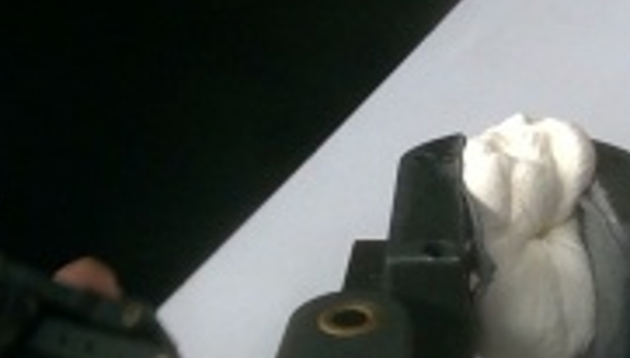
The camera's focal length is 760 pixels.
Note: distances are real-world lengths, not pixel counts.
I'd like to know the distance between the point at [144, 321] and the point at [12, 224].
Answer: About 90.2 cm apart.
Seen from the camera, which is farther off, the point at [541, 262] or the point at [196, 144]?
Answer: The point at [196, 144] is the more distant one.
Please tell me the depth of the point at [144, 321] as seen from the camera.
Answer: Looks like 22.2 cm.
